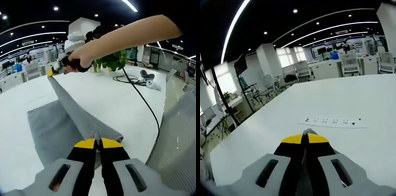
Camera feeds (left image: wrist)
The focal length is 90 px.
The scene depth at the point at column 151, row 78 is 708 mm.
The point at column 151, row 151 is at a depth of 180 mm.
The z-distance from the camera to the point at column 93, row 102 is 403 mm.
